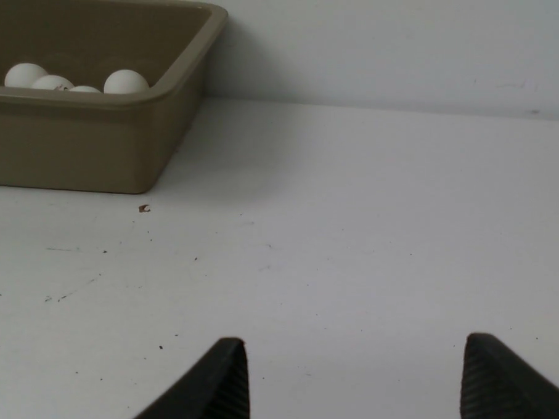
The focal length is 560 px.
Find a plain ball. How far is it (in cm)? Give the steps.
Pixel: (26, 73)
Edges: (6, 74), (44, 76)
Span in the image = √((44 - 6)² + (76 - 74)²) = 38 px
Physical span ≈ 3.3 cm
Depth = focal length · physical span / span in the image = 560 · 3.3 / 38 = 48.6 cm
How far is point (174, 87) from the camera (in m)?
0.372
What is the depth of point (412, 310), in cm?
34.6
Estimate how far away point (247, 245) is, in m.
0.388
